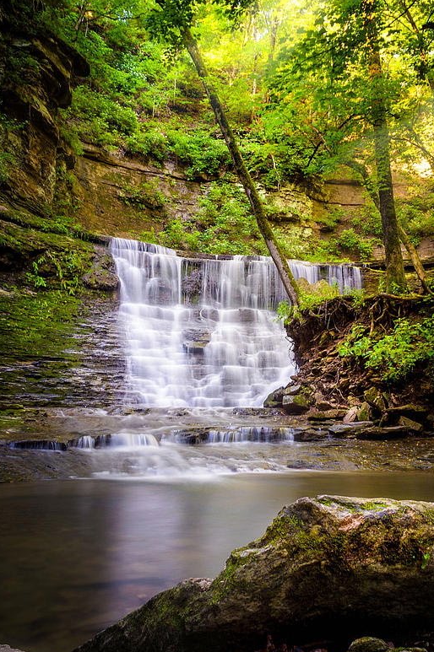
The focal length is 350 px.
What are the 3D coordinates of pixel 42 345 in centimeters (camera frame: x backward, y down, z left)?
(-907, 51, 443)

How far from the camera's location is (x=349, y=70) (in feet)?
25.1

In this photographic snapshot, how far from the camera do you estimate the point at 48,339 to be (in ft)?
30.7

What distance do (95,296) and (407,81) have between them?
10.3m

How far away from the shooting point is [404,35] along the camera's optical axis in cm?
707

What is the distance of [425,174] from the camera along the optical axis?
47.8 feet

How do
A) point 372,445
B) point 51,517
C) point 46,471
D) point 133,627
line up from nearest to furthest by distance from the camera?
point 133,627 → point 51,517 → point 46,471 → point 372,445

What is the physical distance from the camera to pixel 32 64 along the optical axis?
463 inches

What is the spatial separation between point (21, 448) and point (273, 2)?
11.5 meters

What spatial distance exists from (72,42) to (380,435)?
1756 centimetres

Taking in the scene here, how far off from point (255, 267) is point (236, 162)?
309 inches

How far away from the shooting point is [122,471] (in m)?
4.79

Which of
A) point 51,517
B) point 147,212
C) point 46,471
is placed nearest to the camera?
point 51,517

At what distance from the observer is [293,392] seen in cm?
847

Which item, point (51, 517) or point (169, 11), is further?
point (169, 11)

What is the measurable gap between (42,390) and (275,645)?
804 cm

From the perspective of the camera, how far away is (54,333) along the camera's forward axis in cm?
969

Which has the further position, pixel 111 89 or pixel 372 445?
pixel 111 89

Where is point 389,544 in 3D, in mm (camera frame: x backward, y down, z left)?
(-1153, 732, -577)

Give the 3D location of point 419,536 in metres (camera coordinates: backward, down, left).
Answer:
(-1.15, 0.71, -0.68)

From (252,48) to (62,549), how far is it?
16.2m

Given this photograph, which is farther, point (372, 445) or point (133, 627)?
point (372, 445)

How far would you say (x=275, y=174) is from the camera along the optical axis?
19.4m
